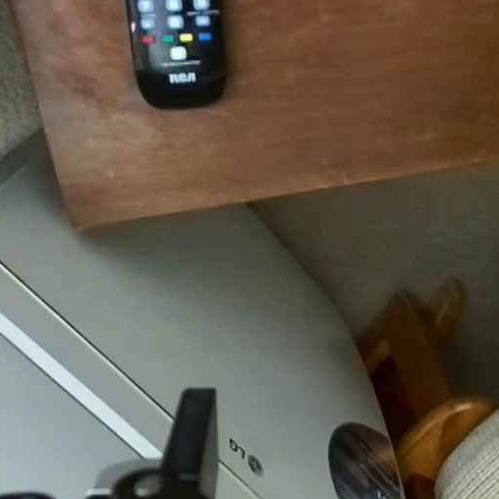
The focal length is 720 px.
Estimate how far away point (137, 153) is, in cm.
42.4
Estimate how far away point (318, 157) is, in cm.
43.4
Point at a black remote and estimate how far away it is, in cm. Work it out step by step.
Position in the image: (188, 62)
Edges: (130, 36), (221, 29)
Size in the image = √((221 − 130)² + (36 − 29)²) = 91 px
Physical size ≈ 4.9 cm
Distance from the camera = focal length × physical size ÷ size in the image = 720 × 4.9 ÷ 91 = 38.8 cm
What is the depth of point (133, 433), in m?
0.40
